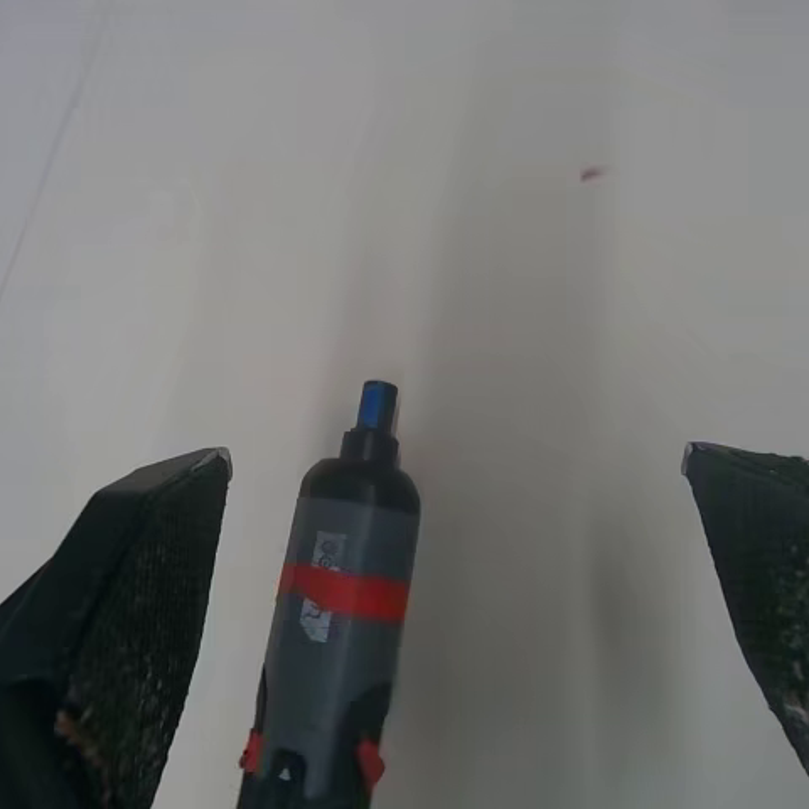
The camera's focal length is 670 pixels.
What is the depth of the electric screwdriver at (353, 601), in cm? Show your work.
Physical size ≈ 3.3 cm
Endpoints: (279, 590), (405, 609)
Apparent size = √((405 − 279)² + (609 − 590)²) = 127 px
Distance from the camera = focal length × physical size ÷ apparent size = 670 × 3.3 ÷ 127 = 17.4 cm
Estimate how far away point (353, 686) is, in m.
0.158
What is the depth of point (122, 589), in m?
0.065
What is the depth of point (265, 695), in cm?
16.5
